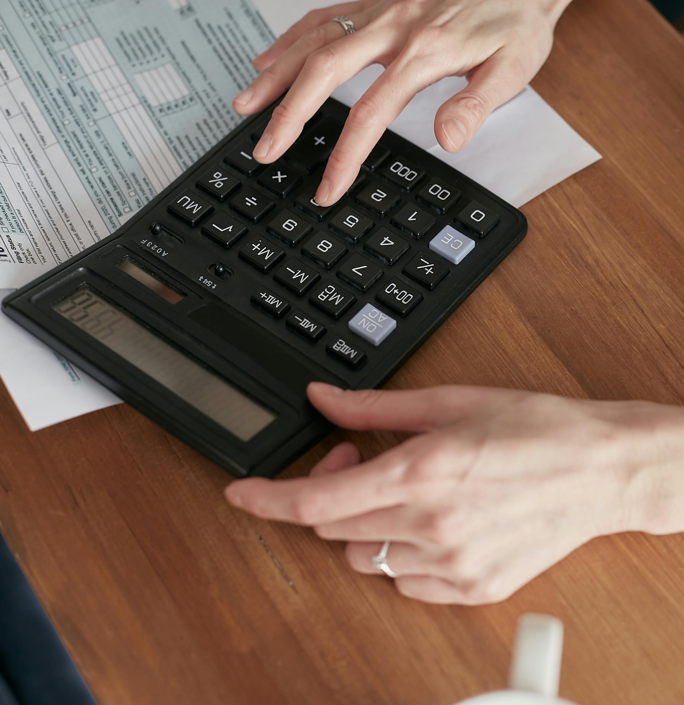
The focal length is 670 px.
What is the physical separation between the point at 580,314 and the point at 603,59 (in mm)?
308

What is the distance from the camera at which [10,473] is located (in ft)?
1.43

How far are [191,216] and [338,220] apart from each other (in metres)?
0.11

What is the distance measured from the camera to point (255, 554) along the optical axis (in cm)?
42

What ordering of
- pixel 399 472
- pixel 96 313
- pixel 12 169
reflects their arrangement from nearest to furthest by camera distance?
pixel 399 472 → pixel 96 313 → pixel 12 169

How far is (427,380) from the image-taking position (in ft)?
1.60

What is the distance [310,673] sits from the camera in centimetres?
39

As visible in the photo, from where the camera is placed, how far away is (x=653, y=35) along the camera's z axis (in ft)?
2.23

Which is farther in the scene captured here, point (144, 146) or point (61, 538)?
point (144, 146)

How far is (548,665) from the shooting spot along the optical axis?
30 centimetres

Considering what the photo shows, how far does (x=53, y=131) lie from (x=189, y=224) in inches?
7.5

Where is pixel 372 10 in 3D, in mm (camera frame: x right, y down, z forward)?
(29, -324, 633)

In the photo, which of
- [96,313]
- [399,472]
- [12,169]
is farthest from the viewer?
[12,169]

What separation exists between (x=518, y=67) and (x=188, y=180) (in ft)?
1.03

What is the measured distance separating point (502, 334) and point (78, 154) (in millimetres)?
396

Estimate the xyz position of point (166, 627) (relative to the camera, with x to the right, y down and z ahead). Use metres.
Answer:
(-0.10, 0.16, 0.40)

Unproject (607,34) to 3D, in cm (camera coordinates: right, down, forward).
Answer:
(27, -33, 68)

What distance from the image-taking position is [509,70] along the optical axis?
0.59 metres

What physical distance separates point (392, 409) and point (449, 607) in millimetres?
125

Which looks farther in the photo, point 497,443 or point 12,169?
point 12,169

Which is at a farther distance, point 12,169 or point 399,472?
point 12,169

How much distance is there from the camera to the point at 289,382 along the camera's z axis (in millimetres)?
448

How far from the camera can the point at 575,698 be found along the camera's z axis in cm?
38
